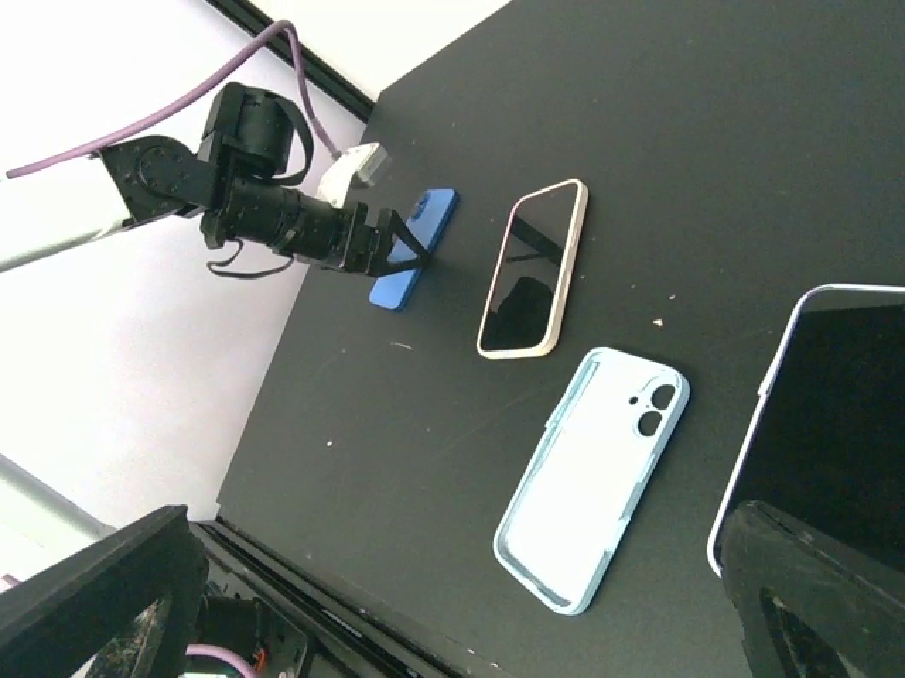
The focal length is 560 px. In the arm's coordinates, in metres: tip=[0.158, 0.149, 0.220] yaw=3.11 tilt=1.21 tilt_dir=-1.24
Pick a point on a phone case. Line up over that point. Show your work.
Phone case: pixel (591, 465)
Where the gripper would land: (835, 644)
Gap right in the image ≈ -0.096 m
Gap up in the image ≈ 0.104 m
Image right, in the arm's axes = (cos(yaw), sin(yaw)) = (cos(3.11), sin(3.11)) = (-1.000, 0.032)
Image up, in the arm's axes = (-sin(yaw), cos(yaw)) = (-0.032, -1.000)
Move = gap right × image right + gap up × image up = -0.096 × (-1.000, 0.032) + 0.104 × (-0.032, -1.000) = (0.093, -0.107) m
Target = tip + move = (0.158, 0.149) + (0.093, -0.107) = (0.251, 0.042) m
Distance to move = √(0.093² + (-0.107)²) = 0.142 m
Already lined up (within 0.02 m)? 0.142 ≥ 0.02, so no
